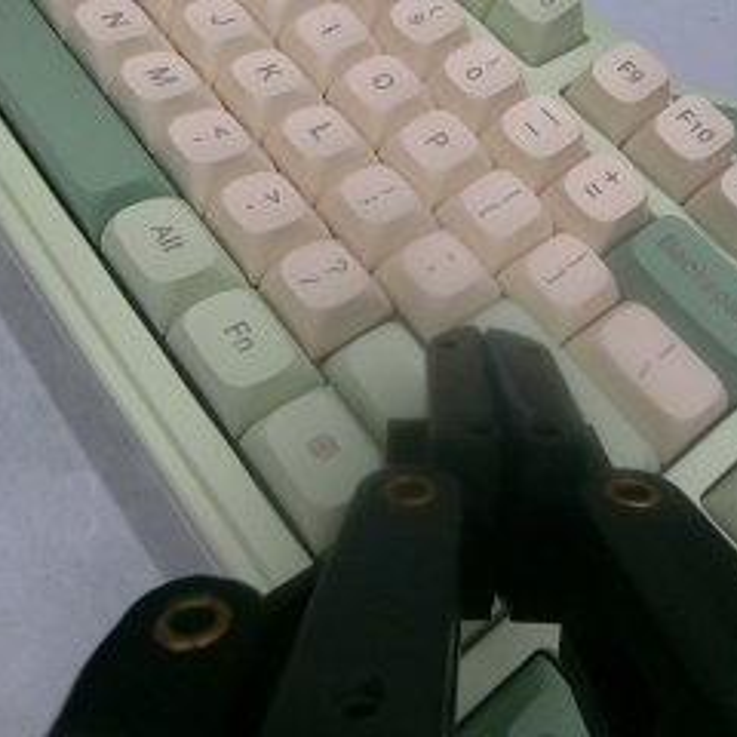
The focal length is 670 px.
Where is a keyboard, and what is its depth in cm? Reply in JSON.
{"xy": [293, 182], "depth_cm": 13.0}
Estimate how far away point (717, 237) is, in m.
0.136
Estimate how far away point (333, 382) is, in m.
0.111
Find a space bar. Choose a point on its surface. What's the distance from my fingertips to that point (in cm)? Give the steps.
Where the fingertips would meet: at (477, 419), depth ~ 11.2 cm
Space bar: at (93, 161), depth ~ 12.1 cm
Ahead = object depth - fingertip depth = 12.1 - 11.2 = 0.9 cm
Right of the fingertips ~ -6.9 cm
Down from the fingertips ~ -4.6 cm
Total distance = sqrt(ahead**2 + right**2 + down**2) = sqrt(0.9**2 + (-6.9)**2 + (-4.6)**2) = 8.3 cm
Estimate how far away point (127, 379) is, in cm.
11.1
